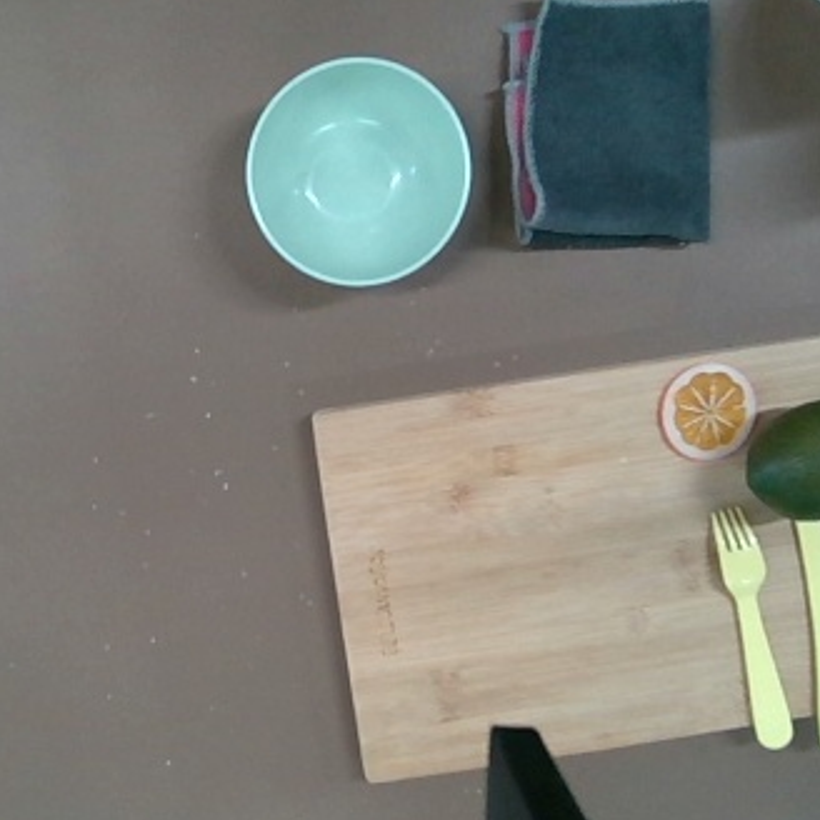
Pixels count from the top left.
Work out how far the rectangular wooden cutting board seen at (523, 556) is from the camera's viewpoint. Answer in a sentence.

The distance from the camera to the rectangular wooden cutting board seen at (523, 556) is 23.1 inches.

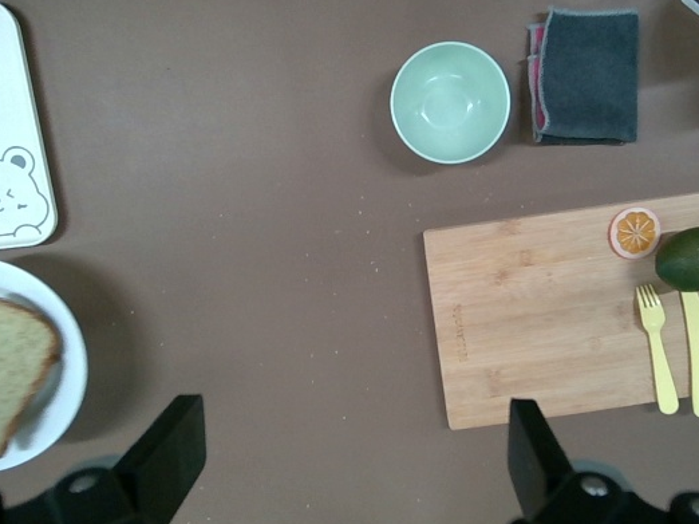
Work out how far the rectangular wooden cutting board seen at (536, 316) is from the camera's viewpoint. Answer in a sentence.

The distance from the camera to the rectangular wooden cutting board seen at (536, 316) is 23.2 inches.

